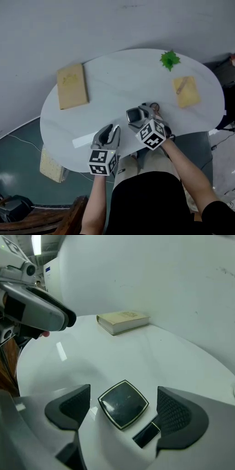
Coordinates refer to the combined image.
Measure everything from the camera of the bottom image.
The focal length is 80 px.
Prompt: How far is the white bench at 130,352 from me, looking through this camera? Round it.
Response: 25 centimeters.

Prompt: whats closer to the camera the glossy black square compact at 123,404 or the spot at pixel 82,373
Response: The glossy black square compact at 123,404.

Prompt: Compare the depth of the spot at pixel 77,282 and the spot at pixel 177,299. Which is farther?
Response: The spot at pixel 77,282.

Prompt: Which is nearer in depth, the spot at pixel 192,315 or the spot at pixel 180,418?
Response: The spot at pixel 180,418.

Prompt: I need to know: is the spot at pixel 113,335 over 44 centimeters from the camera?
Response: No.

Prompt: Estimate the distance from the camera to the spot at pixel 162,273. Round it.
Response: 25 centimeters.

